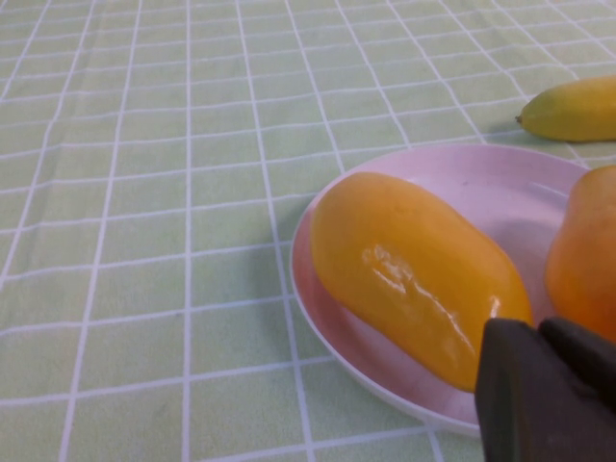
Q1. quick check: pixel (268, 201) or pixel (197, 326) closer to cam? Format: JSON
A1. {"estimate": "pixel (197, 326)"}

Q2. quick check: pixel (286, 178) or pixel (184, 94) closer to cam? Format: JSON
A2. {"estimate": "pixel (286, 178)"}

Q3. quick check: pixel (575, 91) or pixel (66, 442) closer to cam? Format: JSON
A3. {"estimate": "pixel (66, 442)"}

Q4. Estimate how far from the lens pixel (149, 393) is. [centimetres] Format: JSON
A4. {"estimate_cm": 25.3}

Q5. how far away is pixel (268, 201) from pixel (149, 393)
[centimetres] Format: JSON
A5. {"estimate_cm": 13.8}

